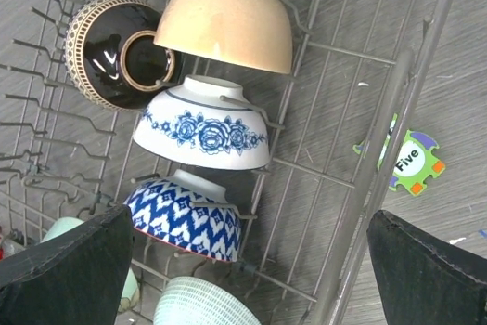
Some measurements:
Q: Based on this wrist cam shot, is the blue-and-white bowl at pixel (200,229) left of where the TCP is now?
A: yes
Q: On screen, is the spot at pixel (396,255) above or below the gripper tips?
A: below
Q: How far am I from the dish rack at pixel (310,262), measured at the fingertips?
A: about 10.3 inches
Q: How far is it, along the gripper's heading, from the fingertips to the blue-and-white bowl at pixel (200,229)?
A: about 3.4 inches
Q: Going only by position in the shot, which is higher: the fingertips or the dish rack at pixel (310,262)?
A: the fingertips
